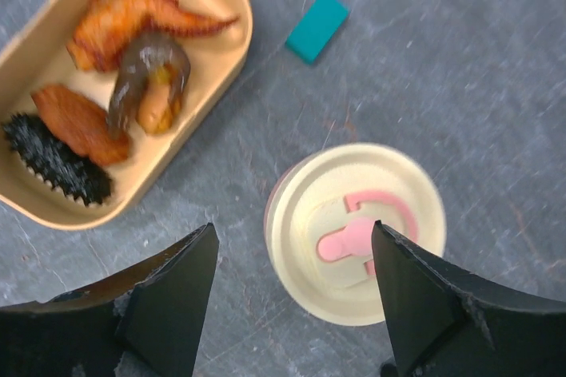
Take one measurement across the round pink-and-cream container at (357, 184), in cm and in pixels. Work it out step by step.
Physical size: about 11.3 cm
Edge pixels: (290, 295), (412, 160)
Size in pixels = sqrt((412 - 290)^2 + (295 - 160)^2) = 182 px
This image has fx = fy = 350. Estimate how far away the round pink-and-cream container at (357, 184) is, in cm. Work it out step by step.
Depth = focal length * physical size / size in pixels = 350 * 11.3 / 182 = 21.7 cm
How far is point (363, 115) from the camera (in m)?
0.282
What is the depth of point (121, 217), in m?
0.250
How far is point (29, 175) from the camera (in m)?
0.227
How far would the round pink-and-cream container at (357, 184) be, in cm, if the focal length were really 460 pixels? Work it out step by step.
Depth = focal length * physical size / size in pixels = 460 * 11.3 / 182 = 28.6 cm
